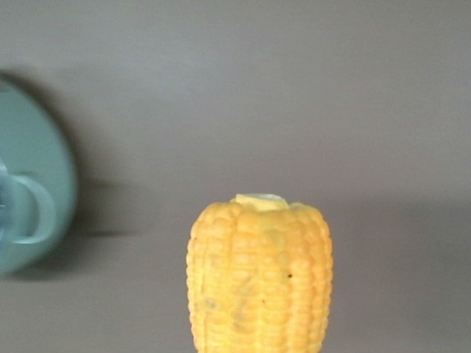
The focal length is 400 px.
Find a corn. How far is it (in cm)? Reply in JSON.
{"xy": [260, 250], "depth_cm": 11.9}
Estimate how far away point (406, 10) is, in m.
0.441
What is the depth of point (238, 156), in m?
0.494
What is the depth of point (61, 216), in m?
0.467
